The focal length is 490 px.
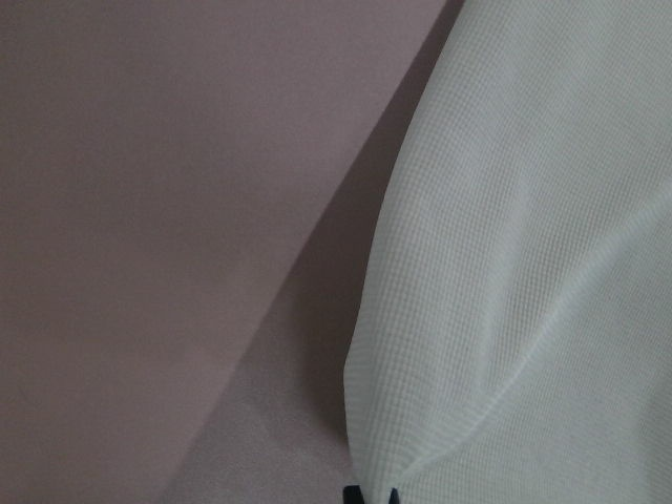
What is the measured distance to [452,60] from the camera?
19.7 cm

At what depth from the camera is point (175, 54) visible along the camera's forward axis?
0.178 meters

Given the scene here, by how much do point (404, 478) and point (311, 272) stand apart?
3.25 inches

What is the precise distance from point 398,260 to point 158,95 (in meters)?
0.106

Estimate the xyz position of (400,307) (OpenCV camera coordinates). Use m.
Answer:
(0.022, 0.018, 0.168)

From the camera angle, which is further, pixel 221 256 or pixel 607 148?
pixel 607 148

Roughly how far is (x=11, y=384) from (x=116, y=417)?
3.8 centimetres

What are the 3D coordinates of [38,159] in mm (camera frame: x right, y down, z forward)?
(-104, -33, 169)

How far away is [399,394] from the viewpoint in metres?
0.160

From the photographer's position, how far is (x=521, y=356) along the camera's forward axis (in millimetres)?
198

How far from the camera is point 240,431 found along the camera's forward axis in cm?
19.4

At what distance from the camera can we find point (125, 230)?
17.8cm

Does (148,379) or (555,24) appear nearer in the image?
(148,379)

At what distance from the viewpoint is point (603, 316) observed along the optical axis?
222 millimetres

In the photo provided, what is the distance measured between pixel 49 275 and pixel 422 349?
0.134 meters

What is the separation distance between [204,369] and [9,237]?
82mm

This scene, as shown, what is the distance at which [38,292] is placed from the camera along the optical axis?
173 mm

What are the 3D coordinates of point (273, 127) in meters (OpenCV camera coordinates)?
(-0.024, -0.049, 0.189)

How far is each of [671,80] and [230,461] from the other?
261mm

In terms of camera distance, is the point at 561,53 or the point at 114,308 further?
the point at 561,53

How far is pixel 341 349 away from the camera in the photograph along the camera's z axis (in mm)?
203
